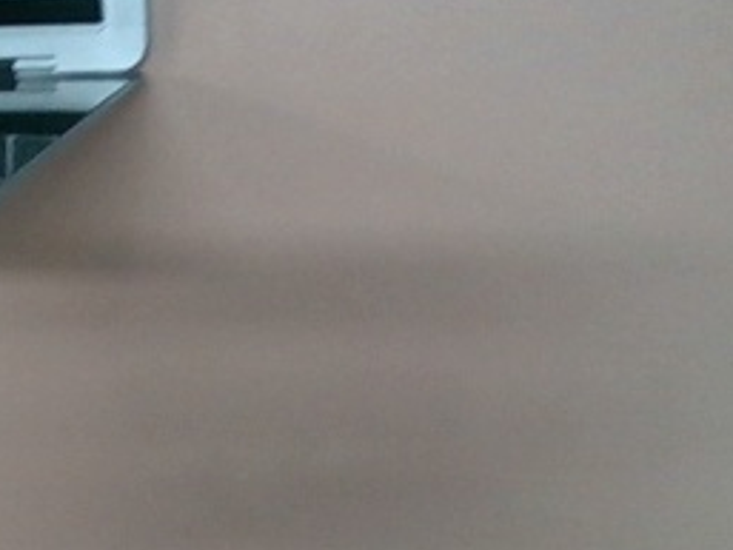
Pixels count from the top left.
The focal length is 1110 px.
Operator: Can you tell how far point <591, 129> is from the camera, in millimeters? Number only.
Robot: 405
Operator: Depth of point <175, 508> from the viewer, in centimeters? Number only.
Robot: 44.5
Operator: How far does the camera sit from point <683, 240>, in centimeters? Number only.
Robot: 41.5
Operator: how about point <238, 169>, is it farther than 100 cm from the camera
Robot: no
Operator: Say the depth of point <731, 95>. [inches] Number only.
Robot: 15.8
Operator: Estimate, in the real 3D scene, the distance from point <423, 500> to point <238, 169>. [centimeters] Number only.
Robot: 15.0
